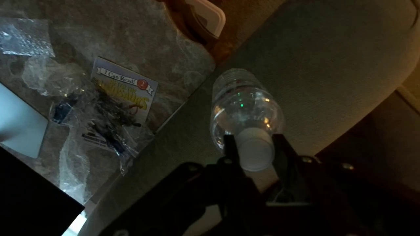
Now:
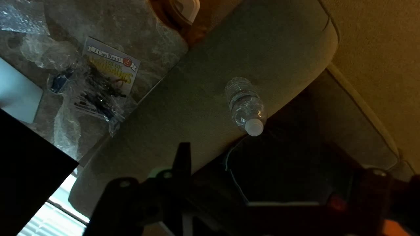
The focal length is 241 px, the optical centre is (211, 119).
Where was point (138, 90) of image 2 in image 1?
[155, 117]
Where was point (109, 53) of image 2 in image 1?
[122, 75]
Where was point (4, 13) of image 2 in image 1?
[5, 34]
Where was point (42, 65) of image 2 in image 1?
[45, 93]
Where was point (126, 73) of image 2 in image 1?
[141, 98]
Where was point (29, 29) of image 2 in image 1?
[32, 51]
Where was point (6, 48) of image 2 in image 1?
[8, 73]
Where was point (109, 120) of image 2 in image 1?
[119, 154]
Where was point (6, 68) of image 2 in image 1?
[8, 96]
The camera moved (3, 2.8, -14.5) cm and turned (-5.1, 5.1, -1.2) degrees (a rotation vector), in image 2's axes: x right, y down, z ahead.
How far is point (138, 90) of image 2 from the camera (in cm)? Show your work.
Same point in image 1: (155, 117)
Lens distortion: small
Without the rotation = (155, 117) rotated by (5.1, -5.1, 1.2) degrees = (132, 94)
Disparity in x = 132 − 138 = -6 px, too small to triangulate
Depth by eye ≈ 73.1 cm
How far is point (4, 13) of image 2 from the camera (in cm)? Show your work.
Same point in image 1: (5, 34)
Lens distortion: small
Without the rotation = (5, 34) rotated by (5.1, -5.1, 1.2) degrees = (-42, -5)
Disparity in x = -42 − 4 = -46 px
Pixels from centre = -42 − 211 = -253 px
Depth = (focal length × move right − pixels from centre × move ahead) / disparity = (241 × 3 − (-253) × (-14.5)) / (-46) = (723 − 3668.5) / (-46) = -2945.5 / (-46) = 64.0 cm
